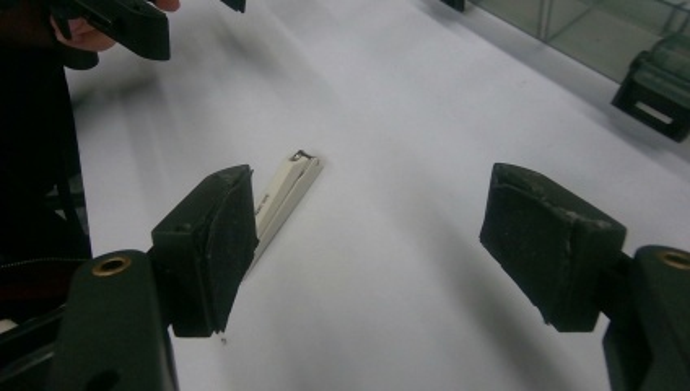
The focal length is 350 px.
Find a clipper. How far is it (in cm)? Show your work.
Position in the image: (290, 191)
Opposite edges: (264, 199), (288, 216)
Apparent size = √((288 - 264)² + (216 - 199)²) = 29 px
Physical size ≈ 1.5 cm
Distance = focal length · physical size / apparent size = 350 · 1.5 / 29 = 18.1 cm
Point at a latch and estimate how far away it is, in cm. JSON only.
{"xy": [659, 90], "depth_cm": 11.8}
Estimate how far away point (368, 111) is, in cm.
18.8
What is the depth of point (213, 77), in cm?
25.5
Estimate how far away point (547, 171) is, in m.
0.141
